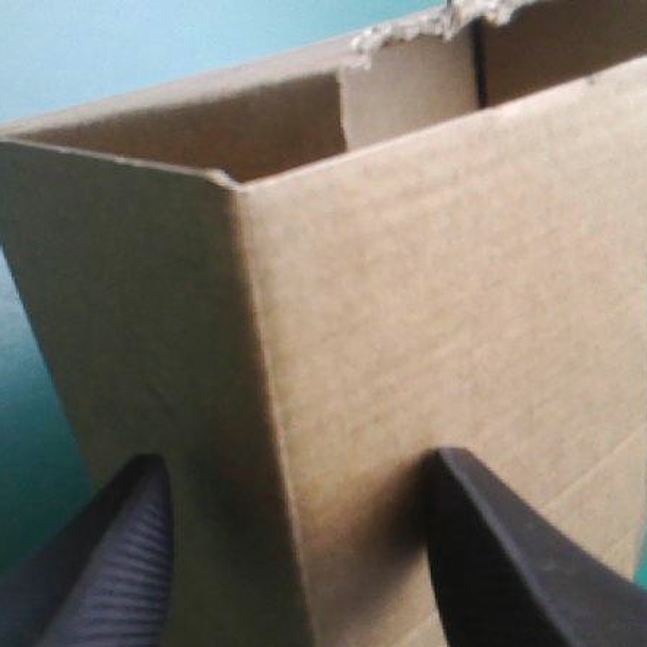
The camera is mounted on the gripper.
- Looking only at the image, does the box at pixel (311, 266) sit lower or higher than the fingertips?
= Higher
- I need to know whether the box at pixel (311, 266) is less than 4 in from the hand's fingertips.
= Yes
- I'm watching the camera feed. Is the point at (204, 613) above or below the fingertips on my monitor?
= Below
